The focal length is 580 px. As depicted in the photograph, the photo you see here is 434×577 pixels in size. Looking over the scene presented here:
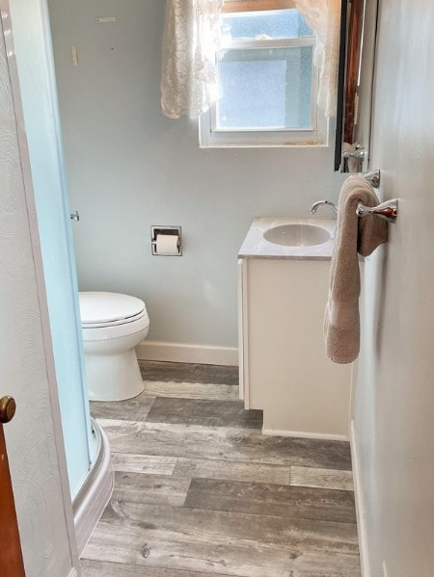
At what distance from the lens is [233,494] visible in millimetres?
2237

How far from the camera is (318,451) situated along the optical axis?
2484 mm

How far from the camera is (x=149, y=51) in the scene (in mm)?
2772

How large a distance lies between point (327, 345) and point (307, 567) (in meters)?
0.79

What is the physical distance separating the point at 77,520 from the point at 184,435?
2.46ft

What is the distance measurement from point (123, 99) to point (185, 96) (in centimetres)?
37

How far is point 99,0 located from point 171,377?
1910 millimetres

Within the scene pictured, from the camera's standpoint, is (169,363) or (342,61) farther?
(169,363)

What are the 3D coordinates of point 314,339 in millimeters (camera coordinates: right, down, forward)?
(403, 210, 2418)

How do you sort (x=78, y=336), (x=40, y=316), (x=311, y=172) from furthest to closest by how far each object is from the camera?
(x=311, y=172)
(x=78, y=336)
(x=40, y=316)

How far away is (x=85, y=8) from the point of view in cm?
276

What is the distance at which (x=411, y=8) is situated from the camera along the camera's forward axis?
1.13m

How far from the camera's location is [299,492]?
88.1 inches

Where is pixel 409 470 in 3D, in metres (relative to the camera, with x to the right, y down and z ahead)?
(0.34, 0.32, 1.05)

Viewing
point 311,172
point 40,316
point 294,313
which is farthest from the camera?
point 311,172

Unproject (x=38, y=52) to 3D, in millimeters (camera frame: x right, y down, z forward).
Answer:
(-509, -672, 1639)

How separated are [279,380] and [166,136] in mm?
1320

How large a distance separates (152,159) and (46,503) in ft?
6.06

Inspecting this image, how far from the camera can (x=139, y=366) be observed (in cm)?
324

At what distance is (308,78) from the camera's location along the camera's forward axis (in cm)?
277

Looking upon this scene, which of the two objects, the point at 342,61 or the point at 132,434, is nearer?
the point at 342,61

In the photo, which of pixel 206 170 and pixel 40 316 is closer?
pixel 40 316

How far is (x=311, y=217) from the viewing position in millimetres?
2870
